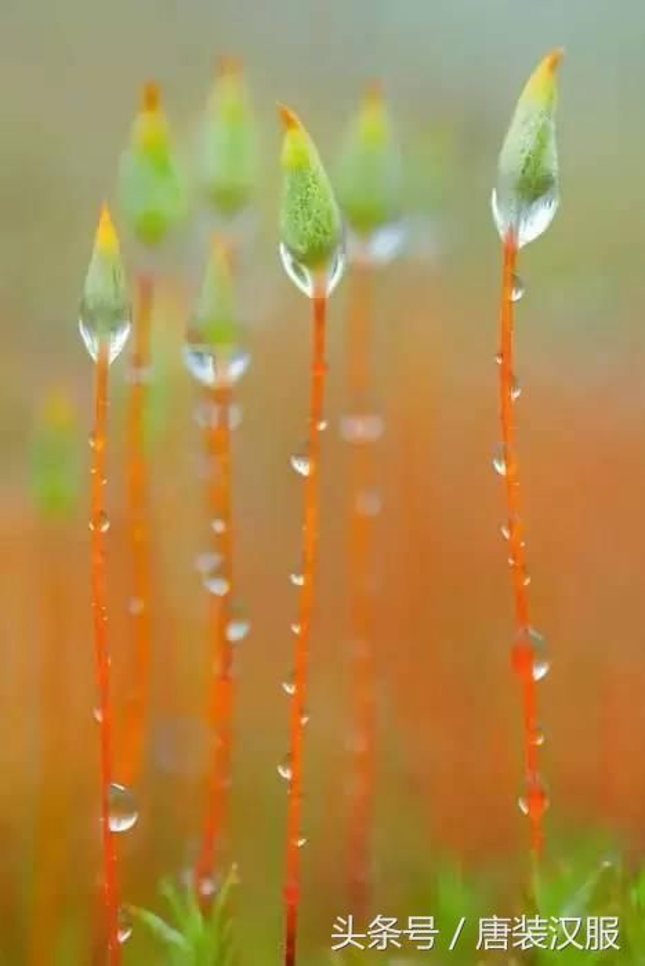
### I'm wondering how far the green spore capsule at [529, 160] is from the moss sporophyte at [520, 227]. I need it in centimeters.
0.3 centimetres

### I'm wondering how far the large dew drop at [214, 365] is from pixel [325, 569]. I need it in centimeters.
0.9 centimetres

### I'm wondering how far pixel [337, 784] is from the red seta stalk at [358, 603]. I need it in centimeters.
0.7 centimetres

### I'm wondering how far pixel [508, 464] is from pixel [578, 435]. I need it in centimeters.
0.4 centimetres

### How far off is the moss sporophyte at [520, 227] from whoever took this picture?
a: 11.0 centimetres b: 3.2 centimetres c: 20.3 centimetres d: 5.9 centimetres
d

### How far does the camera sit from the red seta stalk at [358, 603]?
a: 4.1 centimetres b: 10.1 centimetres c: 6.4 centimetres
c

### From the camera, how far is the green spore capsule at [529, 160]?
a: 2.4 centimetres b: 3.7 centimetres c: 5.7 centimetres
c

